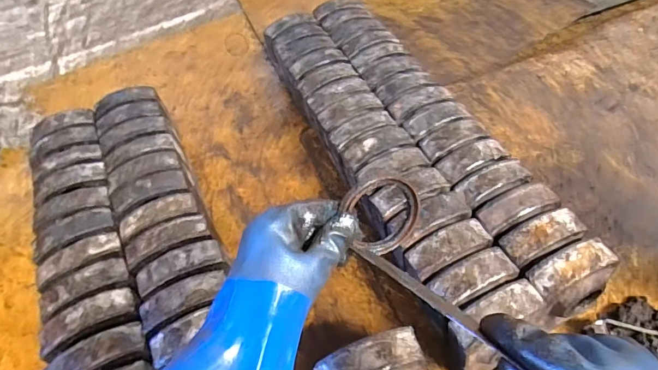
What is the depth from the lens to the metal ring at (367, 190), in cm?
44.3
